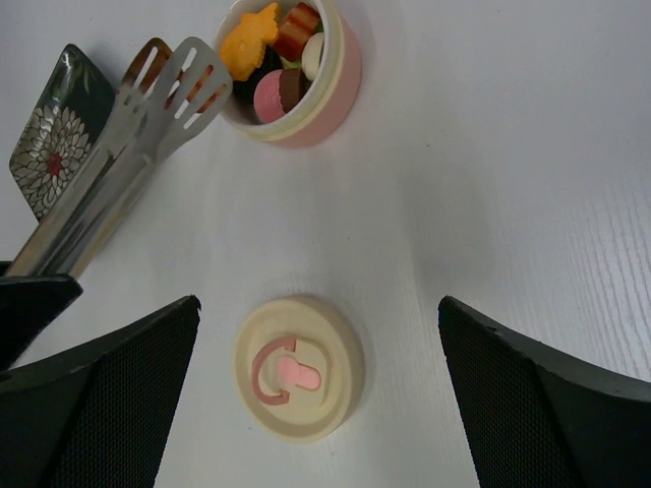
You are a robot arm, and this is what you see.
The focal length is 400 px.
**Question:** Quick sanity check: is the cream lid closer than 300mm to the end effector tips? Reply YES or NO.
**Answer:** YES

